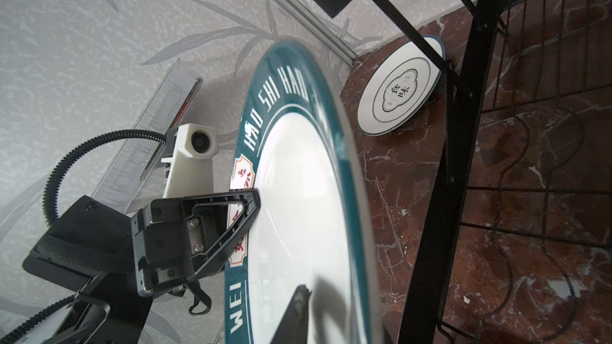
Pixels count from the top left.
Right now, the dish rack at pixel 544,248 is 218 millimetres from the gripper tips.
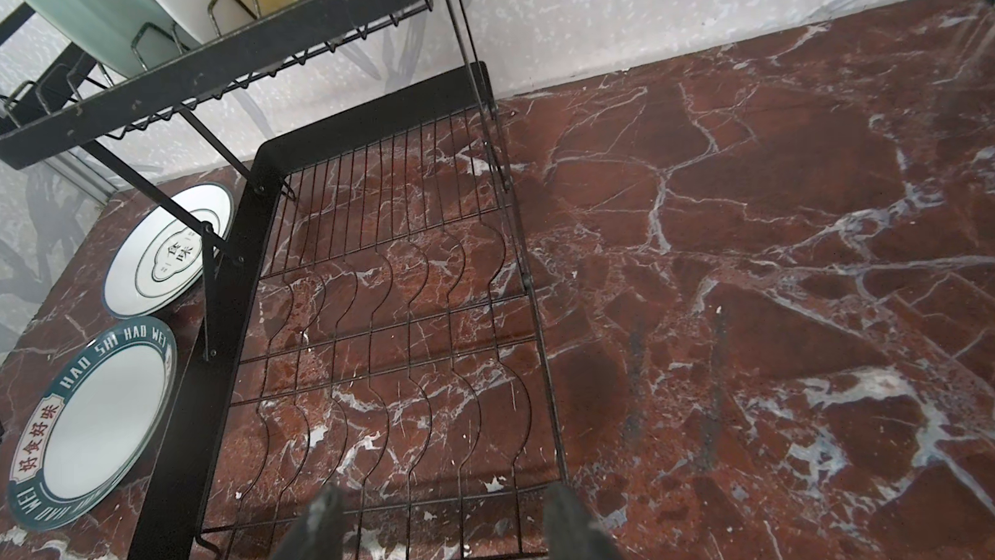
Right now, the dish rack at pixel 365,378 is 283 millimetres from the gripper tips.
